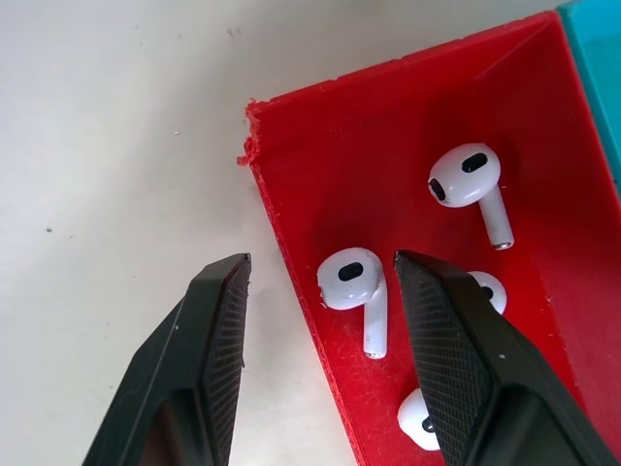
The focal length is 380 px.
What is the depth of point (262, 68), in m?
0.117
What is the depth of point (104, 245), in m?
0.117
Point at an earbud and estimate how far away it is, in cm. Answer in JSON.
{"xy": [464, 177], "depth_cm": 10.0}
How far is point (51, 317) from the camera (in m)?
0.117
